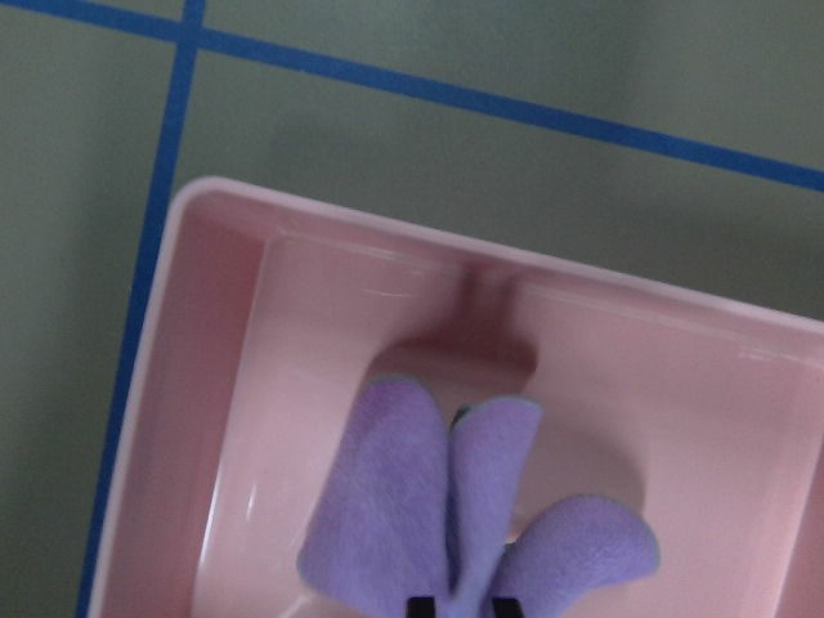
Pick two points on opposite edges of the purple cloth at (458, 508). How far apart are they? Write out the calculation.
Real size ~ 13.6 cm
Edge pixels: (325, 487), (655, 541)
Size in the image = sqrt((655 - 325)**2 + (541 - 487)**2) = 334 px
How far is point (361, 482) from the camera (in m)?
0.21
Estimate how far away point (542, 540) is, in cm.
22.3
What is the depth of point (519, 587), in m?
0.21
